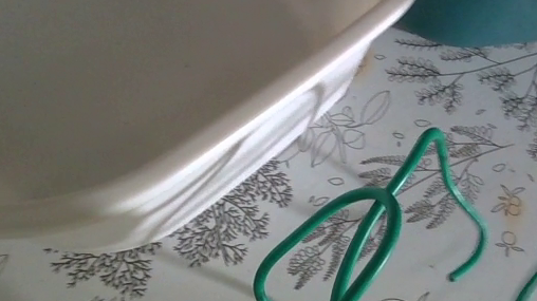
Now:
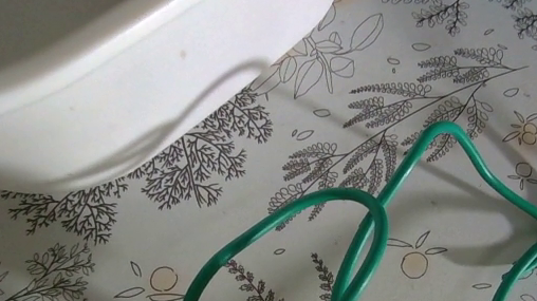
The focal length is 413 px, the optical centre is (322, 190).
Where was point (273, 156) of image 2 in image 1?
[292, 220]
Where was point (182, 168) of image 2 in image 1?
[211, 229]
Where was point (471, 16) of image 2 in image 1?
[466, 96]
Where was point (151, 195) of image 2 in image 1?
[183, 253]
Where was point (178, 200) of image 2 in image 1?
[207, 258]
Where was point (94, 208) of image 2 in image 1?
[130, 264]
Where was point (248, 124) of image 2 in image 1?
[271, 189]
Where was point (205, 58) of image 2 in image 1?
[251, 147]
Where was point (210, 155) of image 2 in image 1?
[237, 217]
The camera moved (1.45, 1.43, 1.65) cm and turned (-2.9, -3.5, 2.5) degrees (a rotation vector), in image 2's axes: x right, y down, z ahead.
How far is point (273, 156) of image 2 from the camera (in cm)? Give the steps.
Same point in image 1: (292, 220)
Lens distortion: small
Corrected for the turn = (292, 220) rotated by (2.9, 3.5, -2.5) degrees = (318, 200)
Shift in x = 318 - 273 = 45 px
Pixels from centre = 318 - 322 = -4 px
Depth = (focal length * move right - pixels from centre * move ahead) / shift = (413 * 1.45 - (-4) * 1.65) / 45 = (598.85 - (-6.6)) / 45 = 605.45 / 45 = 13.5 cm
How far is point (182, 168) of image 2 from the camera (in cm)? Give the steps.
Same point in image 1: (211, 229)
Lens distortion: small
Corrected for the turn = (211, 229) rotated by (2.9, 3.5, -2.5) degrees = (239, 212)
Shift in x = 239 - 182 = 57 px
Pixels from centre = 239 - 322 = -83 px
Depth = (focal length * move right - pixels from centre * move ahead) / shift = (413 * 1.45 - (-83) * 1.65) / 57 = (598.85 - (-136.95)) / 57 = 735.8 / 57 = 12.9 cm
